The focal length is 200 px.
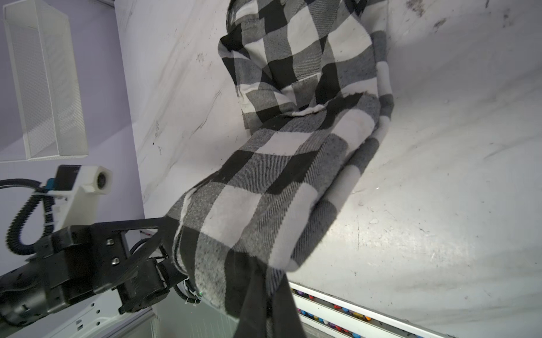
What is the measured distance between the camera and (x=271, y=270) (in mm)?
84

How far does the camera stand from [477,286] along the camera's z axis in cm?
19.3

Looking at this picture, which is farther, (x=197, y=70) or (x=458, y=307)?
(x=197, y=70)

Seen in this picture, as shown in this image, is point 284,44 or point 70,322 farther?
point 70,322

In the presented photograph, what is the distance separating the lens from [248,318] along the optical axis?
0.213 ft

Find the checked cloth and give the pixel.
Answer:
[288,177]

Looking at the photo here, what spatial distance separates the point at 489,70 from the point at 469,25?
4.2 cm

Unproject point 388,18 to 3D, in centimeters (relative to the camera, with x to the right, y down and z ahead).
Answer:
(12.4, -14.9, 20.8)

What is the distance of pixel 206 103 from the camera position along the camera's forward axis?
0.399 meters

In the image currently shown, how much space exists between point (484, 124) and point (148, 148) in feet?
2.272

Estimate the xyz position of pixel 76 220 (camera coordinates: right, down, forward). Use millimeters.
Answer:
(-225, 56, 225)

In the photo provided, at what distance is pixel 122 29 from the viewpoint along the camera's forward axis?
0.598 m

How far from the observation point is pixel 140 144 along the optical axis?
0.617 meters

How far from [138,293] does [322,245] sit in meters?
0.387

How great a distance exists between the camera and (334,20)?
0.211 metres

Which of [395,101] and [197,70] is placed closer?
[395,101]

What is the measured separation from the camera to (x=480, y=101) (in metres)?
0.177

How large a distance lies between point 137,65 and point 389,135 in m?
0.670
